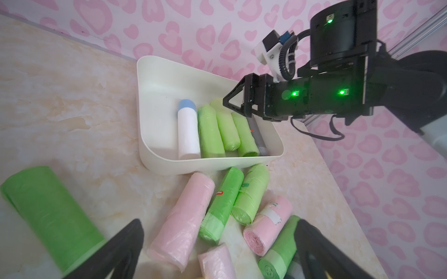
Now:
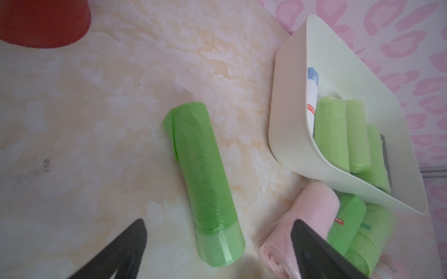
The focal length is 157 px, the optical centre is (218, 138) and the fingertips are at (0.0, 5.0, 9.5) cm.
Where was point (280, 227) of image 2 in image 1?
[162, 226]
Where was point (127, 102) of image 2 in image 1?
out of view
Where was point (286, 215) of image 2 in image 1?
[170, 212]
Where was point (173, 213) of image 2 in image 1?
[39, 272]
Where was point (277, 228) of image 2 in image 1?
[161, 228]
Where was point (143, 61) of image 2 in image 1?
out of view
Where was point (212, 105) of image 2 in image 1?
[72, 158]
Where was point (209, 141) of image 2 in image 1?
[54, 192]
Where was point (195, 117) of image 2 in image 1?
[26, 182]
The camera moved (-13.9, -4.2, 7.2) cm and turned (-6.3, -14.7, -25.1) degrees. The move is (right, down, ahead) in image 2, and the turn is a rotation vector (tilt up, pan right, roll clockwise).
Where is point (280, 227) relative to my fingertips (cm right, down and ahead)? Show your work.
Same point in image 1: (162, 226)
Lens distortion: small
With the camera's turn undone = (162, 226) rotated by (6.3, 14.7, 25.1) degrees = (181, 180)
Shift in x = 181 - 280 = -99 px
Pixels from centre = 181 - 218 = -37 px
Depth = (focal length × move right - pixels from centre × move ahead) / shift = (157 × (-13.9) - (-37) × 7.2) / (-99) = (-2182.3 - (-266.4)) / (-99) = -1915.9 / (-99) = 19.4 cm
Right of the camera ≈ 7.6 cm
Down from the camera ≈ 10.4 cm
From the fingertips = (right, down, depth) - fingertips = (7.6, 10.4, 19.4) - (0.0, 5.0, 9.5) = (7.6, 5.4, 9.9) cm
Between the fingers? no
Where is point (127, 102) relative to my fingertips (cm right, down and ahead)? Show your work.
Same point in image 1: out of view, so can't triangulate
Estimated depth ≈ 17.0 cm
Right of the camera ≈ -9.8 cm
Down from the camera ≈ -3.7 cm
From the fingertips = (right, down, depth) - fingertips = (-9.8, -3.7, 17.0) - (0.0, 5.0, 9.5) = (-9.8, -8.7, 7.5) cm
Between the fingers? no
